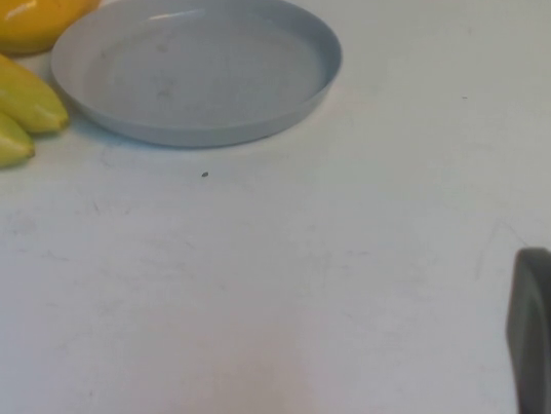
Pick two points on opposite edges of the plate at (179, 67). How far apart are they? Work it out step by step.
Real size ≈ 19.5 cm
Edges: (52, 67), (339, 67)
Apparent size = 339 - 52 = 287 px
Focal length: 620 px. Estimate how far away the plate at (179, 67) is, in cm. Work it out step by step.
Distance from the camera = focal length * real size / apparent size = 620 * 19.5 / 287 = 42.1 cm
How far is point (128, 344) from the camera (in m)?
0.281
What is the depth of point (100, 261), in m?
0.315
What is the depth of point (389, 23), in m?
0.535
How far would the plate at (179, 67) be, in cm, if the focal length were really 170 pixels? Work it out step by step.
Distance from the camera = focal length * real size / apparent size = 170 * 19.5 / 287 = 11.6 cm
